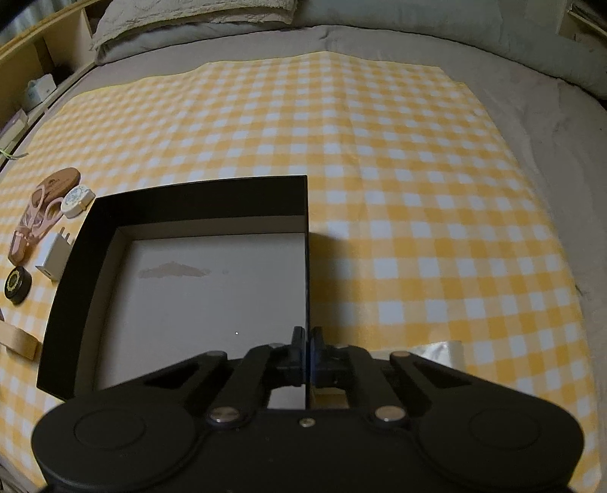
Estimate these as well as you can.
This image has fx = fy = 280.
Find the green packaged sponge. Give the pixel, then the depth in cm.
Not found.
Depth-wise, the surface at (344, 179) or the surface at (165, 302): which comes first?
surface at (165, 302)
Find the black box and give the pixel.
(190, 197)
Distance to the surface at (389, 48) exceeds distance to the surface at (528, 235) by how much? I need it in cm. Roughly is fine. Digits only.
28
